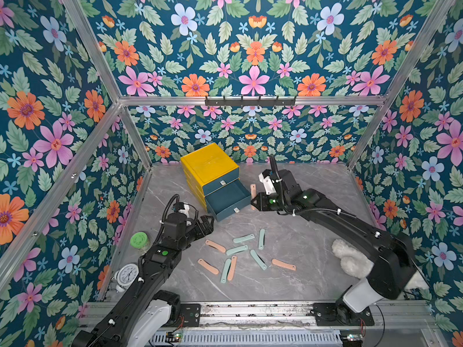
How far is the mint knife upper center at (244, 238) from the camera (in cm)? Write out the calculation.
Physical span ≈ 9.6 cm
Edge pixels: (233, 240), (254, 235)
Span in pixels = sqrt((254 - 233)^2 + (240 - 235)^2) = 22 px
Focal length ≈ 210 px
Depth = focal length * physical span / span in pixels = 210 * 9.6 / 22 = 91.6 cm
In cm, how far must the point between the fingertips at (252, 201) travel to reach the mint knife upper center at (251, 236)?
20.7
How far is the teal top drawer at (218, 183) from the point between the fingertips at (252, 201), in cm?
17.2
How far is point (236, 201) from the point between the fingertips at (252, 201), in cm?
9.6
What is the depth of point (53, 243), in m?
0.654
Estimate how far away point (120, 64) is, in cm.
84.2
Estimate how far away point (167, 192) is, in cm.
110.0
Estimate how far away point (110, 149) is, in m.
0.931
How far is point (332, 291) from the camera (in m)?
0.809
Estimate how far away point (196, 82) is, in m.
0.899
